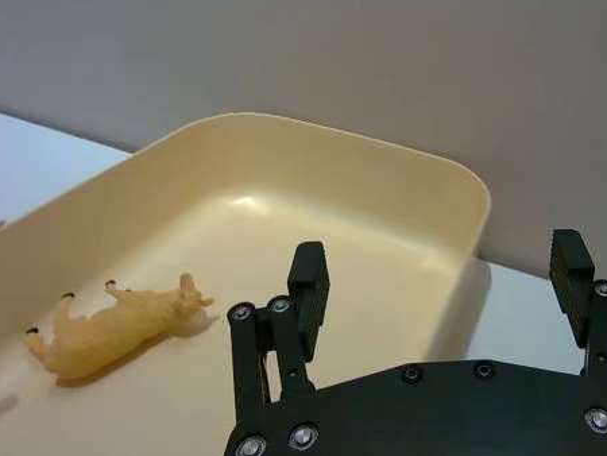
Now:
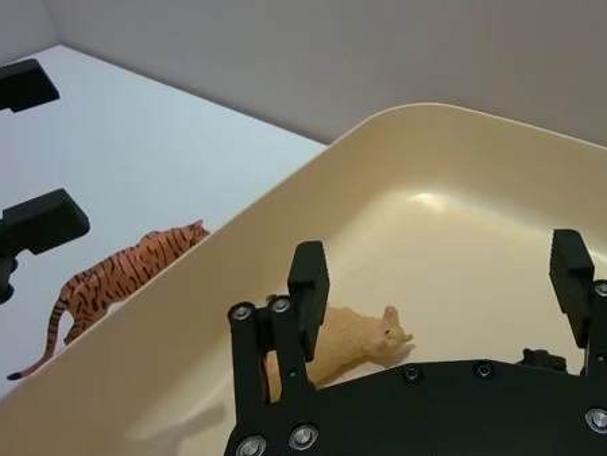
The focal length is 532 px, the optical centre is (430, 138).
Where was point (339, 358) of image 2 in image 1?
[141, 332]
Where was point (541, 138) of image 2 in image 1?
[343, 139]
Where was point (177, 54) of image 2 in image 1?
out of view
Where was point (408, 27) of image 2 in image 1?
[226, 44]
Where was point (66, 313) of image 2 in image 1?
out of view
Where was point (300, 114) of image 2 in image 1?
[128, 130]
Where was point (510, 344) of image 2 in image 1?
hidden
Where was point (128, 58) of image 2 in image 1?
out of view
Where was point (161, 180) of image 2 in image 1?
out of view
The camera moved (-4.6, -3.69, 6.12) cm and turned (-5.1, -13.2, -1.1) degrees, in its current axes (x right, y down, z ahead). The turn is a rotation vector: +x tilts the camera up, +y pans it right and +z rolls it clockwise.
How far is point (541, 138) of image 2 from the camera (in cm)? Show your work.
Match in image 1: (343, 139)
Lens distortion: small
With the camera's turn undone = (343, 139) rotated by (5.1, 13.2, 1.1) degrees = (467, 91)
Parallax in x = 467 - 541 = -74 px
Pixels from centre = 467 - 430 = 37 px
Depth = (focal length · move right - pixels from centre · move ahead) / parallax = (532 · (-4.6) - 37 · 6.12) / (-74) = (-2447.2 - 226.44) / (-74) = -2673.64 / (-74) = 36.1 cm
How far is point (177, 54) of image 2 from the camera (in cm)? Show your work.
Match in image 1: out of view, so can't triangulate
Depth by eye ≈ 55.4 cm
